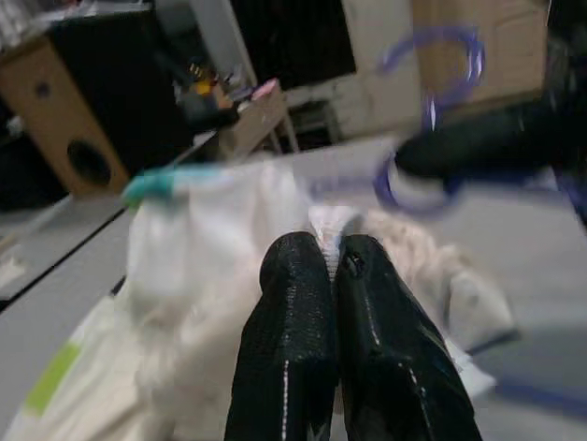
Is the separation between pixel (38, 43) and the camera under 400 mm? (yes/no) no
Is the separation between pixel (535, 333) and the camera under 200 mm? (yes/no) no
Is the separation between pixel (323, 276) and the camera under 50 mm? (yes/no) no
